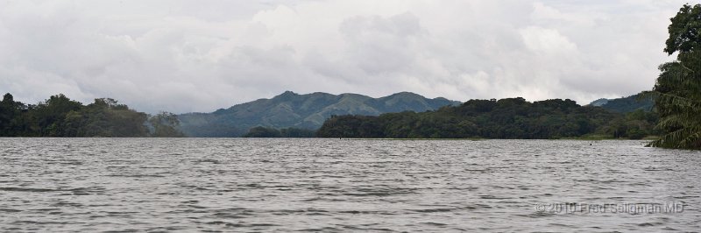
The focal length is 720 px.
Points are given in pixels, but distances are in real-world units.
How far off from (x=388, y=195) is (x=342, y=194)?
307cm

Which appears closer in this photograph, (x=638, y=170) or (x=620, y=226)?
(x=620, y=226)

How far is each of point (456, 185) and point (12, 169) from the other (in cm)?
4429

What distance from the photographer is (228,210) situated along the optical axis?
3516cm

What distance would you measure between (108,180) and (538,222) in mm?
35920

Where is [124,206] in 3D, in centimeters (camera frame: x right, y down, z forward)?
(-1151, 458, 3684)

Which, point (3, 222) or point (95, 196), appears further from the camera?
point (95, 196)

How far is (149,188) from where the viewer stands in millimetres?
47688

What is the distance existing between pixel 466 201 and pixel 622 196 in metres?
9.76

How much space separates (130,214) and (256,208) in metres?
6.11

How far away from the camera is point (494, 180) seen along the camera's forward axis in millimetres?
56188

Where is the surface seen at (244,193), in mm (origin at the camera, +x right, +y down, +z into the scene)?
(-6572, 4733, 44594)

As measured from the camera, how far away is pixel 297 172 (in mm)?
69125

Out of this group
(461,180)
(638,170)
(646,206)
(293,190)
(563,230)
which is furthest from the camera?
(638,170)

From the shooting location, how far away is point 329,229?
95.8 feet

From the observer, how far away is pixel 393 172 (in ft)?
228

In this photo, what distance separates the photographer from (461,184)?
52531mm

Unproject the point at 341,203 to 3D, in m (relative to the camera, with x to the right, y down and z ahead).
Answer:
(-0.49, 4.67, 38.72)

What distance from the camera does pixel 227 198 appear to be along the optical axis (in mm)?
41125

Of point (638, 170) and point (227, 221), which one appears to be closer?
point (227, 221)

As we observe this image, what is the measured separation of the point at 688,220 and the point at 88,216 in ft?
86.4

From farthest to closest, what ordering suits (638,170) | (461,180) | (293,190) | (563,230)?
(638,170), (461,180), (293,190), (563,230)

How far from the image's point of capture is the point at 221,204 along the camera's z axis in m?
37.8
